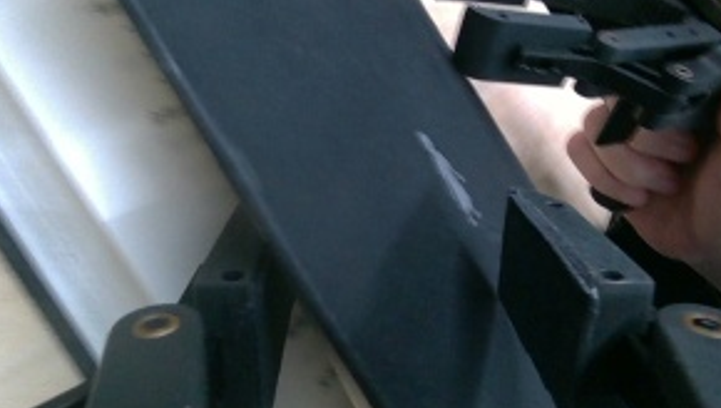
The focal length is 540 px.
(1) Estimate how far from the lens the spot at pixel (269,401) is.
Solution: 3.1 in
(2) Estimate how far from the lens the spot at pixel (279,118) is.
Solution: 3.3 in
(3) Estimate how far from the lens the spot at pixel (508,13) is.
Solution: 6.7 in
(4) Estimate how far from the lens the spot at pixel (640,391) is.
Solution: 2.8 in
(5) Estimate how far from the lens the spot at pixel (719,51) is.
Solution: 7.1 in
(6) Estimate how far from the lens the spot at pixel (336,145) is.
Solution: 3.6 in
